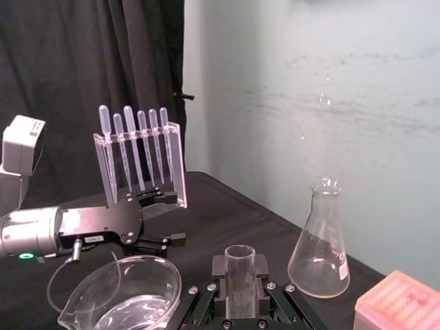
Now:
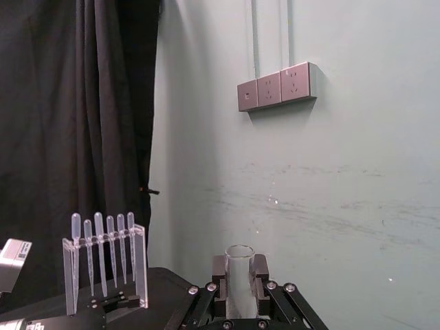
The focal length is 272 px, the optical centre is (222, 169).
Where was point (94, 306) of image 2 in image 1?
[129, 199]
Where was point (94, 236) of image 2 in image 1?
[126, 133]
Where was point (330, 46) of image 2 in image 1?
out of view
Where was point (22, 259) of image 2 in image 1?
[34, 137]
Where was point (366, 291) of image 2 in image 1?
[429, 202]
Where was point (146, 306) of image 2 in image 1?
[185, 206]
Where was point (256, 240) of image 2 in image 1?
[301, 147]
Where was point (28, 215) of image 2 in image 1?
[66, 119]
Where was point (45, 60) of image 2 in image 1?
out of view
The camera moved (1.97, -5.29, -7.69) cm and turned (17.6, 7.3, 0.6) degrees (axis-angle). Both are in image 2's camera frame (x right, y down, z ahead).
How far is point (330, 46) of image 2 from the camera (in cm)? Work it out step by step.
Same point in image 1: out of view, so can't triangulate
Depth by eye ≈ 67.3 cm
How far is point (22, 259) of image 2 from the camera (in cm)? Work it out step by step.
Same point in image 1: (34, 137)
Lens distortion: small
Without the rotation = (34, 137) rotated by (-17.6, -7.3, -0.6) degrees = (-25, 225)
Shift in x = -25 - 22 = -47 px
Pixels from centre = -25 - 222 = -247 px
Depth = (focal length × move right - pixels from centre × move ahead) / shift = (272 × 1.97 - (-247) × (-7.69)) / (-47) = (535.84 - 1899.43) / (-47) = -1363.59 / (-47) = 29.0 cm
